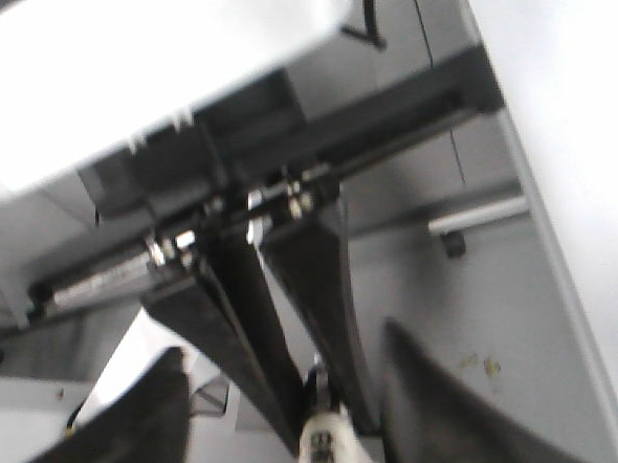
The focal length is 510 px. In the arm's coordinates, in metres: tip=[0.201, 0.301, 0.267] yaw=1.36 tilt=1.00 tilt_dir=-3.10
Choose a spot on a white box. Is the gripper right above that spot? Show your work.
White box: pixel (127, 73)
Spot straight below the gripper: (349, 428)
Error right in the picture ≈ -0.012 m
Error up in the picture ≈ 0.047 m
Picture right, in the arm's axes = (cos(yaw), sin(yaw)) = (cos(1.36), sin(1.36)) = (0.209, 0.978)
Picture up, in the arm's axes = (-sin(yaw), cos(yaw)) = (-0.978, 0.209)
Move = error right × picture right + error up × picture up = -0.012 × (0.209, 0.978) + 0.047 × (-0.978, 0.209) = (-0.048, -0.002) m
New position = tip + move = (0.201, 0.301) + (-0.048, -0.002) = (0.153, 0.299) m
Distance to move = √((-0.048)² + (-0.002)²) = 0.048 m
Lined up (within 0.02 m)? 0.048 ≥ 0.02, so no
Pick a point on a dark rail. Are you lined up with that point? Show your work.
Dark rail: pixel (367, 126)
Spot straight below the gripper: (349, 428)
Error right in the picture ≈ 0.027 m
Error up in the picture ≈ 0.059 m
Picture right, in the arm's axes = (cos(yaw), sin(yaw)) = (cos(1.36), sin(1.36)) = (0.209, 0.978)
Picture up, in the arm's axes = (-sin(yaw), cos(yaw)) = (-0.978, 0.209)
Move = error right × picture right + error up × picture up = 0.027 × (0.209, 0.978) + 0.059 × (-0.978, 0.209) = (-0.052, 0.039) m
New position = tip + move = (0.201, 0.301) + (-0.052, 0.039) = (0.149, 0.340) m
Distance to move = √((-0.052)² + 0.039²) = 0.065 m
Lined up (within 0.02 m)? 0.065 ≥ 0.02, so no
